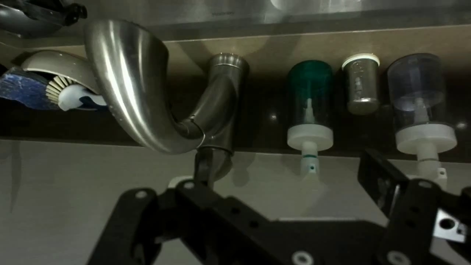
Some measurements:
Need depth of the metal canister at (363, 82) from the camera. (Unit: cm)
Roughly 34cm.
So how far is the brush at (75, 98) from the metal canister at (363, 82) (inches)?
Roughly 17in.
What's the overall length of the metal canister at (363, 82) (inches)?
Roughly 3in.
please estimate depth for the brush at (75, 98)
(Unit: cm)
Roughly 45cm.
